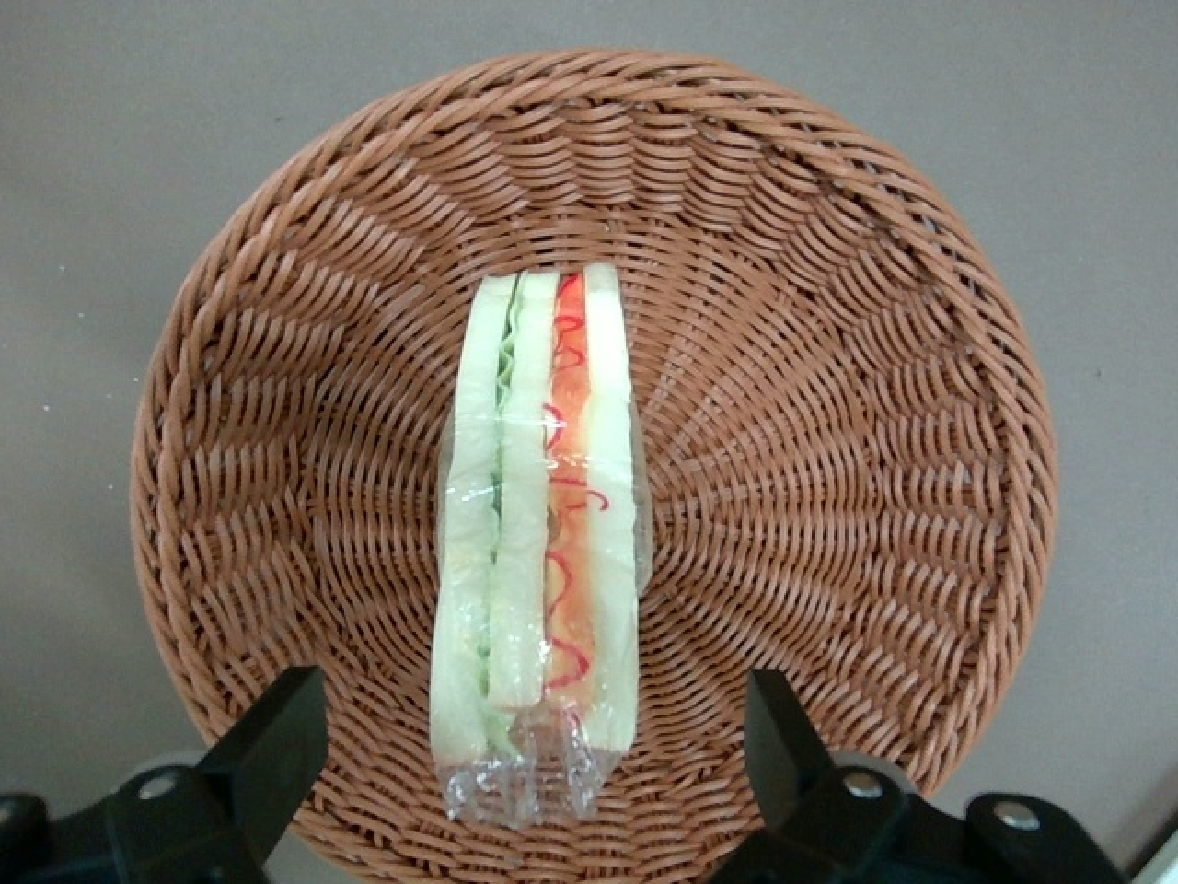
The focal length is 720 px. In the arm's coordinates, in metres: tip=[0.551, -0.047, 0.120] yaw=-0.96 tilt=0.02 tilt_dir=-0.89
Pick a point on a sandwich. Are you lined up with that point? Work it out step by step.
Sandwich: at (536, 533)
Where the gripper would land: (541, 680)
Gap right in the picture ~ -0.001 m
Gap up in the picture ~ 0.029 m
Picture right, in the arm's axes = (cos(yaw), sin(yaw)) = (cos(-0.96), sin(-0.96)) = (0.574, -0.819)
Picture up, in the arm's axes = (-sin(yaw), cos(yaw)) = (0.819, 0.574)
Move = gap right * picture right + gap up * picture up = -0.001 * (0.574, -0.819) + 0.029 * (0.819, 0.574) = (0.023, 0.017) m
New position = tip + move = (0.551, -0.047) + (0.023, 0.017) = (0.574, -0.030) m
Distance to move = sqrt(0.023**2 + 0.017**2) = 0.029 m
Lined up (within 0.02 m)? 0.029 >= 0.02, so no
